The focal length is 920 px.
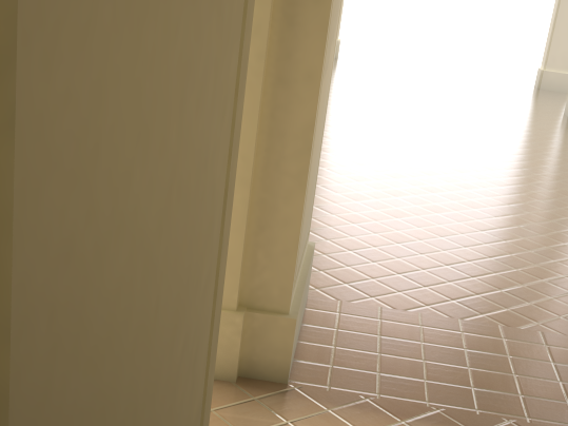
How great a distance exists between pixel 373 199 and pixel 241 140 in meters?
4.94

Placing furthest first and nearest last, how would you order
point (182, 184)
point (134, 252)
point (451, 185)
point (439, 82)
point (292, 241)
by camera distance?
1. point (439, 82)
2. point (451, 185)
3. point (292, 241)
4. point (182, 184)
5. point (134, 252)

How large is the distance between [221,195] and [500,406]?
4.14 meters

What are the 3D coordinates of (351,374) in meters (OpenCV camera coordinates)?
(0.42, 1.00, 5.65)

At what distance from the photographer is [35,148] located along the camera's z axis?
2.34 feet

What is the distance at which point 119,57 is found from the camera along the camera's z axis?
3.02 feet

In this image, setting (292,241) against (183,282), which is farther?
(292,241)

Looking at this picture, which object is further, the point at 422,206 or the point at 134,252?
the point at 422,206

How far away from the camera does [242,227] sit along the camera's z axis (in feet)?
16.9

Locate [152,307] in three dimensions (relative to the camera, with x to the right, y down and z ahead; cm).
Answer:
(-18, 13, 125)

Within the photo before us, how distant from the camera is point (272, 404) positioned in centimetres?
516

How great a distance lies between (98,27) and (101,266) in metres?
0.25

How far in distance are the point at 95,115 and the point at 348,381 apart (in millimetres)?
4862

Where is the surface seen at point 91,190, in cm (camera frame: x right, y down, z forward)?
(-18, -2, 88)

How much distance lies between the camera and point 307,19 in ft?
16.1

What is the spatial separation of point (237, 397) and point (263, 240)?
900 mm

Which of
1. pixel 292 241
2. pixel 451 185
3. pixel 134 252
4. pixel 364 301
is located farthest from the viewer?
pixel 451 185

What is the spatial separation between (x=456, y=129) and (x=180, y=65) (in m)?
13.8

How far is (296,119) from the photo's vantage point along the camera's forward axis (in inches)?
199

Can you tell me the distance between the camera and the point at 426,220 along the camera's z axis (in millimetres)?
9273

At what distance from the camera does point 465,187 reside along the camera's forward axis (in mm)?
10905

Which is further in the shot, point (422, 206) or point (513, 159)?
point (513, 159)

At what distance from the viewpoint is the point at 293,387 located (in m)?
5.39
